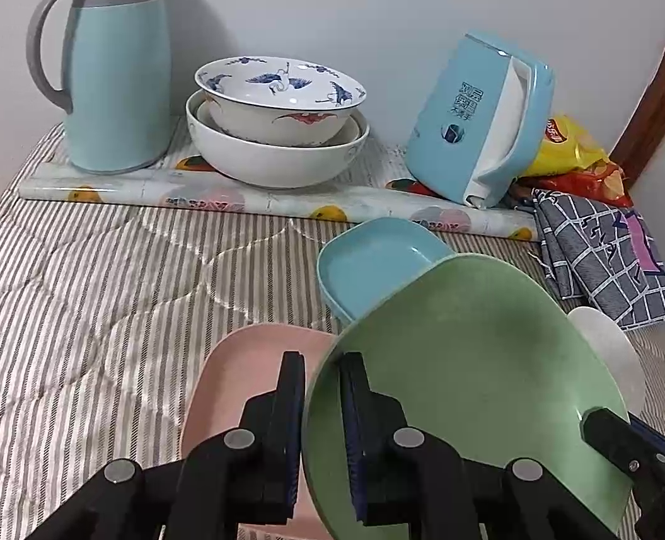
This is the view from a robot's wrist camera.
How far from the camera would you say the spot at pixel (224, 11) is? 14.8 inches.
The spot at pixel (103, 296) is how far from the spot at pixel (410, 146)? 15.4 inches.
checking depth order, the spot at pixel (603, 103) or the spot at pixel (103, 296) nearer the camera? The spot at pixel (103, 296).
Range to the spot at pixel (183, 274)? 12.1 inches.
